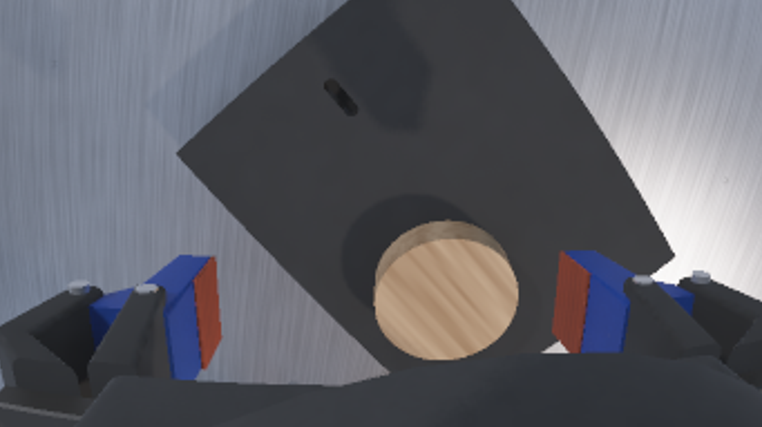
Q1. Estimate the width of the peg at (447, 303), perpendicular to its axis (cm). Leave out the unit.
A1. 4.9

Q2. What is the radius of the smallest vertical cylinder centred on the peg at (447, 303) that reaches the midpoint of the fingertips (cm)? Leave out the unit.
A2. 3.4

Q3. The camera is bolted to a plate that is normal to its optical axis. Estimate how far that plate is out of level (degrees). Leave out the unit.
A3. 24

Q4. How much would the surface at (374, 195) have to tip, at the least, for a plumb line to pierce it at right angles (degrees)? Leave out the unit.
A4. 0

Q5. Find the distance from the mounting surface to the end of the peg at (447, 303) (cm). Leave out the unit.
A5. 1.4

